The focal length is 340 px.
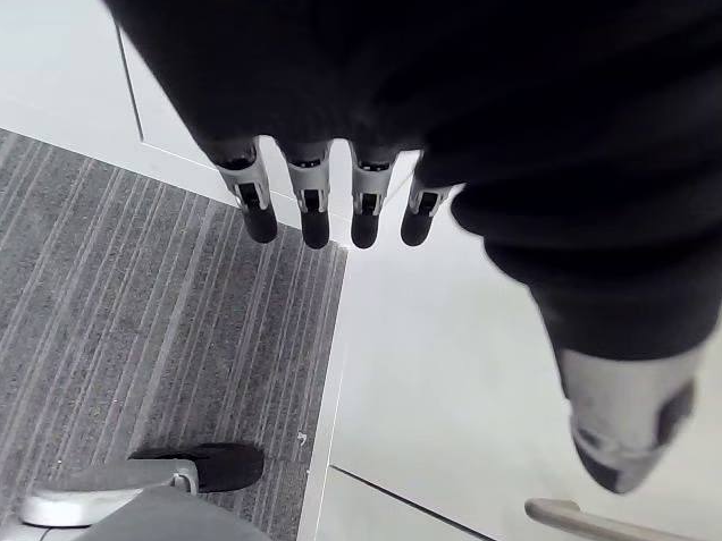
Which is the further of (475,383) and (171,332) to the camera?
(171,332)

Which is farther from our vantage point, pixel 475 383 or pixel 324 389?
pixel 324 389

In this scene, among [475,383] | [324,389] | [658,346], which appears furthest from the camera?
[324,389]

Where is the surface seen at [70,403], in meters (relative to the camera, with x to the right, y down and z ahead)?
(-0.426, 0.195, 0.510)

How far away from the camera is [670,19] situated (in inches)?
1.62

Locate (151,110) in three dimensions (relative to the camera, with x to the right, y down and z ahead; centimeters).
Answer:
(-28.6, -21.8, 48.3)

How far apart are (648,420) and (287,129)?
14.2 cm

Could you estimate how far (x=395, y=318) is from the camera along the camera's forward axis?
50.8 cm

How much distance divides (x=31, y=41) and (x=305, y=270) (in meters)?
0.486

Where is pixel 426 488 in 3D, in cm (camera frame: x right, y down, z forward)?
(6.7, 22.4, 34.9)

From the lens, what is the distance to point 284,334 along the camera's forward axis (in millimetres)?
657

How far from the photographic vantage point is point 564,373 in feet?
0.316

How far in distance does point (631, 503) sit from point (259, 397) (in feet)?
1.777

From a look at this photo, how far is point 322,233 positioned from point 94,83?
1.517ft

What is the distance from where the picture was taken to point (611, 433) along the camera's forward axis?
121 millimetres

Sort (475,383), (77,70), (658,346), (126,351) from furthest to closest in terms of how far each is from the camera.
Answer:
(126,351)
(77,70)
(475,383)
(658,346)

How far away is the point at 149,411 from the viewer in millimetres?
543

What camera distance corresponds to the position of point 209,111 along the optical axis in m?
0.075

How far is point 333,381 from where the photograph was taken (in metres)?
0.626

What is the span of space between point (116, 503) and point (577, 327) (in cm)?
40.0

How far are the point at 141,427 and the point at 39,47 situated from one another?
0.518m

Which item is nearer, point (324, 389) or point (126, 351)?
point (126, 351)

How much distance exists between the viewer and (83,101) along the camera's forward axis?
48.7 cm
